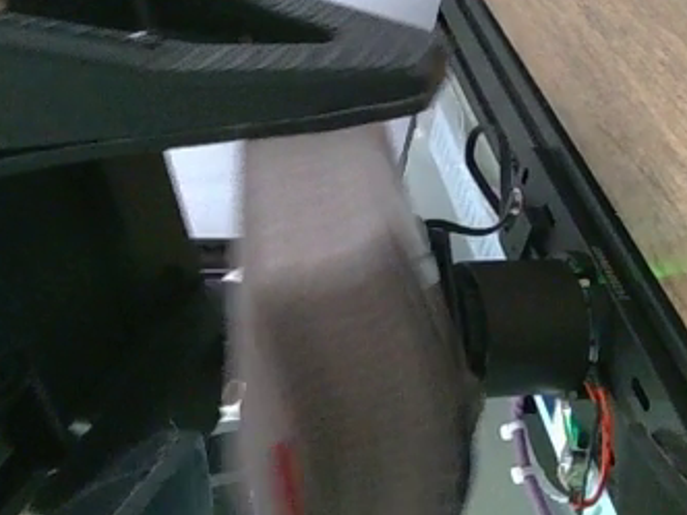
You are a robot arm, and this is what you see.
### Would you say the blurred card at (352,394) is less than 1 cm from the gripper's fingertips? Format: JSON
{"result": false}

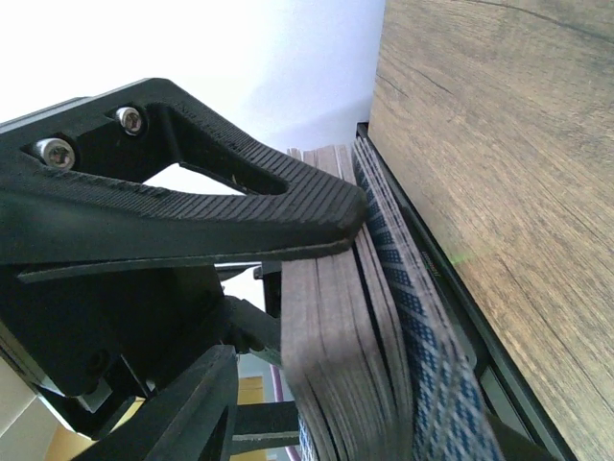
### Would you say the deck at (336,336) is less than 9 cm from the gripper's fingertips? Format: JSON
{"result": true}

